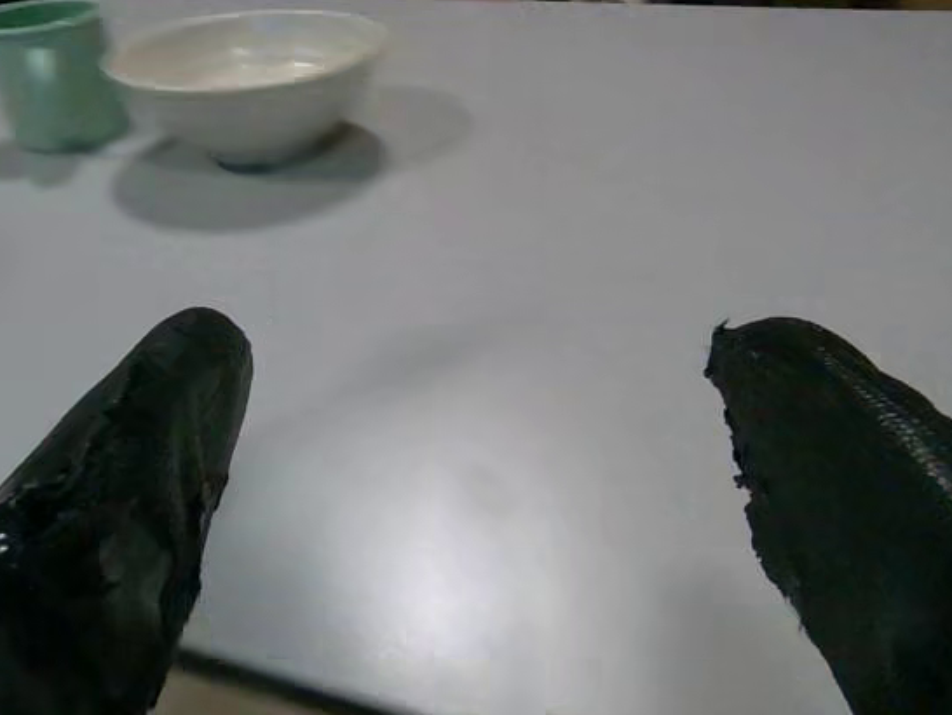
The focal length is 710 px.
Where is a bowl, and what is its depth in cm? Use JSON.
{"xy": [243, 60], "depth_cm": 46.6}
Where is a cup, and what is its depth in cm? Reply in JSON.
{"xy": [40, 47], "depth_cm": 41.0}
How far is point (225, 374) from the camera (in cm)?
9.2
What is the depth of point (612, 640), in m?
0.181
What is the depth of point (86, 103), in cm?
43.7
